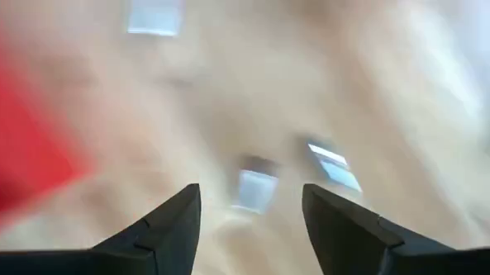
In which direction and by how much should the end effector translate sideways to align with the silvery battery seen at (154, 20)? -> Left by 7.7 centimeters.
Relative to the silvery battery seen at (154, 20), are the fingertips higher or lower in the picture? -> Lower.
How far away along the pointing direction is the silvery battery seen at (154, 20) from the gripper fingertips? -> 16.1 centimeters.
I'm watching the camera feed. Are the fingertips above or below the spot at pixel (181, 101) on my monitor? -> Below.
